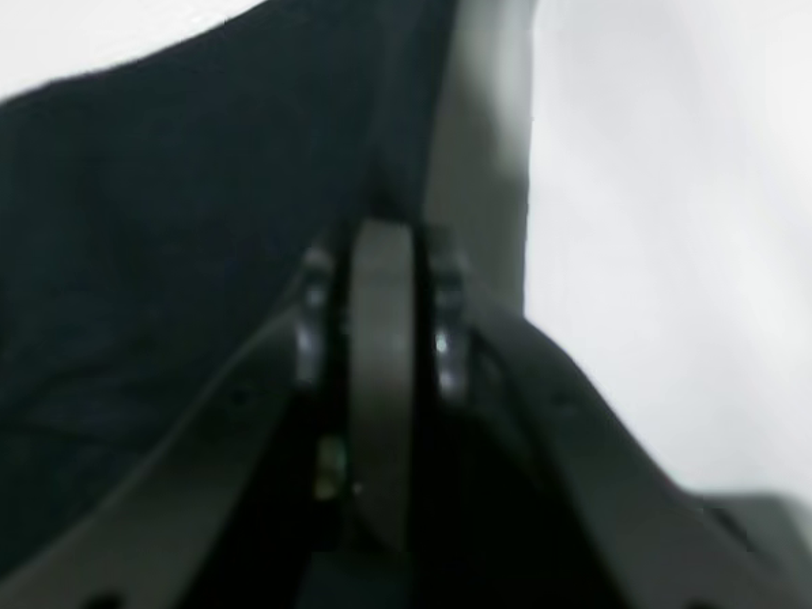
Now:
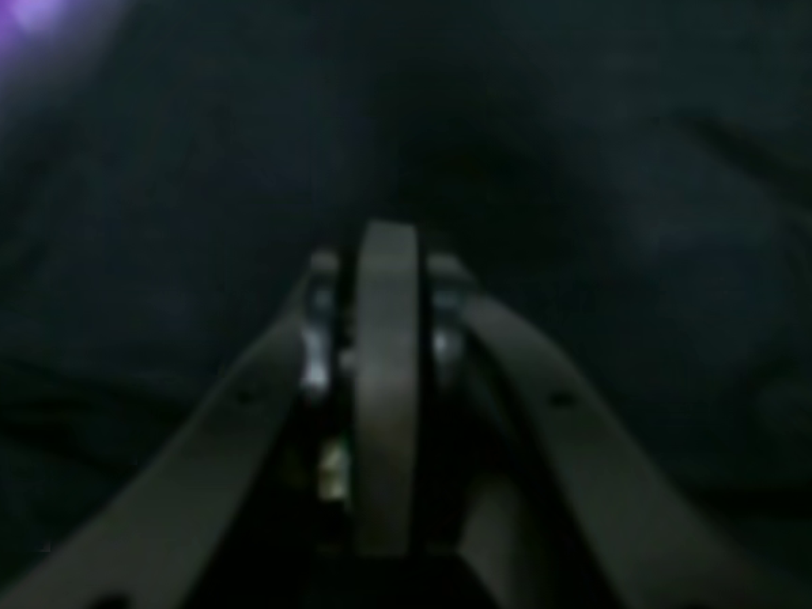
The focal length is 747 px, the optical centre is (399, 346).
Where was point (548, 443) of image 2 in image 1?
on the gripper
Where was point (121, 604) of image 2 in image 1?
on the gripper
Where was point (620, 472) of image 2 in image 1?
on the gripper
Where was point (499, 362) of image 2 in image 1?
on the gripper
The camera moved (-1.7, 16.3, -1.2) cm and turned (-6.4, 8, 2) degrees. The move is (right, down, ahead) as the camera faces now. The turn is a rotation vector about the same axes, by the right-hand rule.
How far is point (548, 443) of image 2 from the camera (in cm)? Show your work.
Same point in image 1: it moves with the camera, so can't triangulate
Depth by eye ~ 7.8 cm
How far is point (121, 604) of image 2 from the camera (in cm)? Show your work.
Same point in image 1: it moves with the camera, so can't triangulate
Depth by eye ~ 6.0 cm
